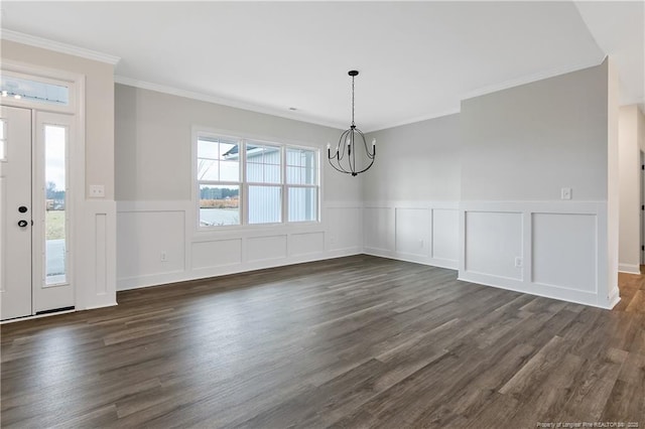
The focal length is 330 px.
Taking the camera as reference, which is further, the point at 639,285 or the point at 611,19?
the point at 639,285

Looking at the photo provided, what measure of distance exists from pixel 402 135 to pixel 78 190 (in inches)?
209

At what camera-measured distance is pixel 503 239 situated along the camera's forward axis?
14.3ft

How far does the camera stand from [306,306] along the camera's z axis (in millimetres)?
3607

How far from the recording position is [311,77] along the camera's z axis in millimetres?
4074

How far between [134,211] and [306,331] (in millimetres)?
3000

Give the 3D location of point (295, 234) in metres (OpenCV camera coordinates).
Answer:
(-0.50, 0.37, 6.15)

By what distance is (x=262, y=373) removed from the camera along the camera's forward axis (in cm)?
221

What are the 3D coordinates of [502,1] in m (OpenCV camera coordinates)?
(1.39, -1.65, 2.52)

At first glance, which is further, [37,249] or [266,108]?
[266,108]

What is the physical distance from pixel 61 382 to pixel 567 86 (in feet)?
17.9

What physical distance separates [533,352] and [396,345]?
1039 millimetres

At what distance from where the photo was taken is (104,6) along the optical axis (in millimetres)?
2650

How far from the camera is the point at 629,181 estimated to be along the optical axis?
525 centimetres

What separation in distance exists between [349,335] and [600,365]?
5.96ft

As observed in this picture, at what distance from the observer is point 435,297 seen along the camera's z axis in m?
3.95

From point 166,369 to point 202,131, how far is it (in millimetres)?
3636

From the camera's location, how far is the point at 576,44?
320 centimetres

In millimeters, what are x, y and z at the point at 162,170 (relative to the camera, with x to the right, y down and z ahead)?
(-2257, -619, 4602)

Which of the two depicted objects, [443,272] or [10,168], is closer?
[10,168]

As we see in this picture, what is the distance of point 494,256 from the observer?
4.46 metres

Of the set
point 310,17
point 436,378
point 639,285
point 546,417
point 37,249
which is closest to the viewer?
point 546,417

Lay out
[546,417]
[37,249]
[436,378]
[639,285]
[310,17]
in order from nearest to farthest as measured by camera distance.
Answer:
1. [546,417]
2. [436,378]
3. [310,17]
4. [37,249]
5. [639,285]
